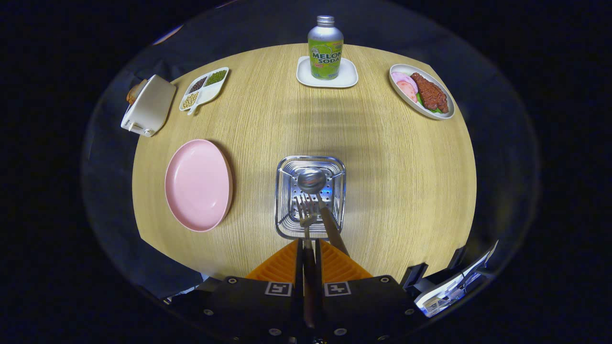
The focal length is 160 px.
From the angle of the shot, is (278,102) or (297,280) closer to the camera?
(297,280)

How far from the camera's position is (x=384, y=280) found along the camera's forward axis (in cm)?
6.0

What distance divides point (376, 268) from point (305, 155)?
0.951 feet

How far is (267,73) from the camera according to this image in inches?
11.50

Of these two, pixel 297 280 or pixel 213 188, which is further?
pixel 213 188

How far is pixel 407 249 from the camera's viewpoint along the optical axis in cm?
24.1

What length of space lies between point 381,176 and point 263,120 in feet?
0.833

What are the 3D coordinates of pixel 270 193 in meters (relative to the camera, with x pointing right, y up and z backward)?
(-0.070, -0.031, -0.271)

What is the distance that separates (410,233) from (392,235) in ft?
0.145

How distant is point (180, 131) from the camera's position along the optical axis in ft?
0.966

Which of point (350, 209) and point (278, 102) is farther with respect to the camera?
point (278, 102)

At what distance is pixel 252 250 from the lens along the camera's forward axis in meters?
0.267

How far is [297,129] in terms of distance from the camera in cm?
27.6

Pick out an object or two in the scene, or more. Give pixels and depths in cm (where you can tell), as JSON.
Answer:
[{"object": "wooden table", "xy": [406, 181], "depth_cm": 25.4}, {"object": "spoon", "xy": [311, 180], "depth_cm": 25.7}, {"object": "white coaster", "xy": [349, 76], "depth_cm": 27.1}, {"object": "white toaster", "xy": [149, 105]}, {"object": "wire cutlery holder", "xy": [283, 209]}, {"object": "fork", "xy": [306, 212]}]

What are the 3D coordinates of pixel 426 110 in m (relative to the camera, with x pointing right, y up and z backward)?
(0.259, 0.175, -0.245)

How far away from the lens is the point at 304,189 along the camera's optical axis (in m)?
0.258

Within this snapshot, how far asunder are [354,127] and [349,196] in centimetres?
14.4

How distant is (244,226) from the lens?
270 mm
